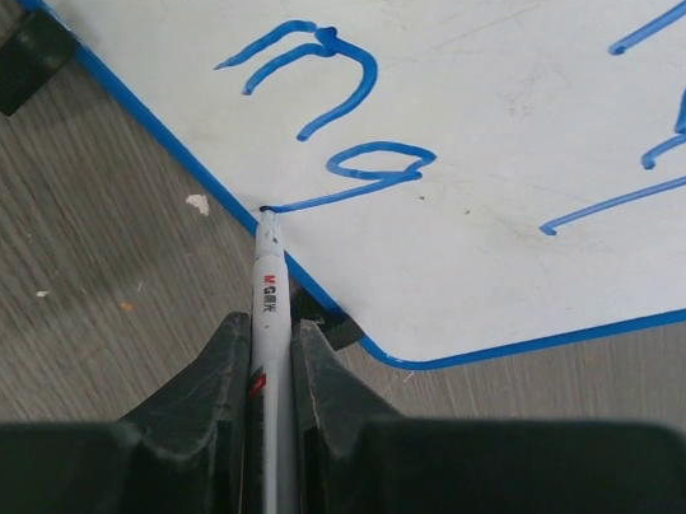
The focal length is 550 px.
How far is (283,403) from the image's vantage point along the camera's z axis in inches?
4.37

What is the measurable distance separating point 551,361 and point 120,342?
286 millimetres

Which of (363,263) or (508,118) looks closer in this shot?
(508,118)

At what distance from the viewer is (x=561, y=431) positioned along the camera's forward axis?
36 mm

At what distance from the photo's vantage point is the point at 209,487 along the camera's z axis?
0.06 metres

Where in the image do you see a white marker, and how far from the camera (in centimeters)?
[265, 284], 14.6 centimeters

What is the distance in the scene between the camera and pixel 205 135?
6.42 inches

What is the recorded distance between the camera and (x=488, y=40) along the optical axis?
135 mm

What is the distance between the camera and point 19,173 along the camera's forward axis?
0.535 feet

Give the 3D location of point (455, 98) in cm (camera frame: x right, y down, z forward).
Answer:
(2.9, -4.1, 14.7)

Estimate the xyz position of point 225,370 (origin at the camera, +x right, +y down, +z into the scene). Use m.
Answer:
(-0.022, 0.021, 0.101)

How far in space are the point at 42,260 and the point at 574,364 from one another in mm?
348

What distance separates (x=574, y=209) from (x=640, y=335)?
1.068 ft

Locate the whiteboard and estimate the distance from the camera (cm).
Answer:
[540, 205], 16.9 cm

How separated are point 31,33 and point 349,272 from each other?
0.408 feet

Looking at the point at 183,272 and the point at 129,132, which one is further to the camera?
the point at 183,272

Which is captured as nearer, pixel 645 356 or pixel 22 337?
pixel 22 337

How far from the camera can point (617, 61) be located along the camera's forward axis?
135 millimetres

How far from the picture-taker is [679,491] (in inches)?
1.35
